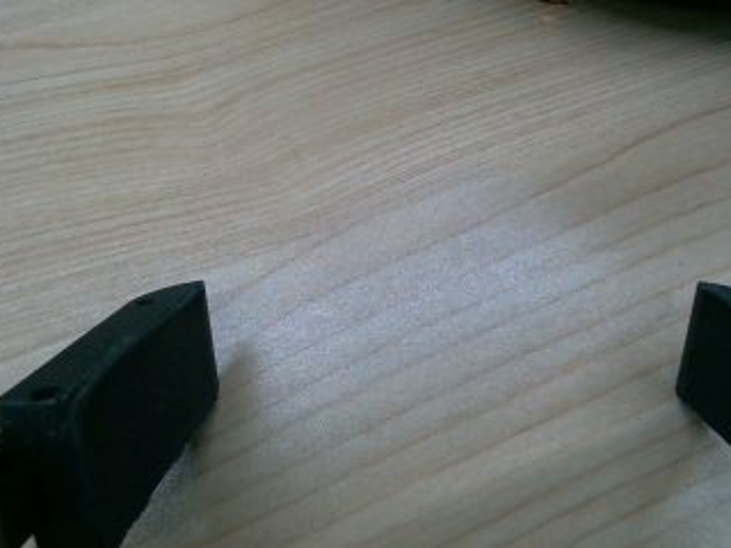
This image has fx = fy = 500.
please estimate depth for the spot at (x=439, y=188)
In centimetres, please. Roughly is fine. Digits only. 12
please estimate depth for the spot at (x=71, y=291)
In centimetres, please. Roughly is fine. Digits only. 11
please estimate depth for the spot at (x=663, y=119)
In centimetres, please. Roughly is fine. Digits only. 12
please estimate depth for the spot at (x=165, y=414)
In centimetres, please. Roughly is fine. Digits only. 7
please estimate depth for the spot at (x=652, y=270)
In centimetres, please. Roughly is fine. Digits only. 10
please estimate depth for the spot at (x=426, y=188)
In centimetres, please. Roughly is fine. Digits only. 12
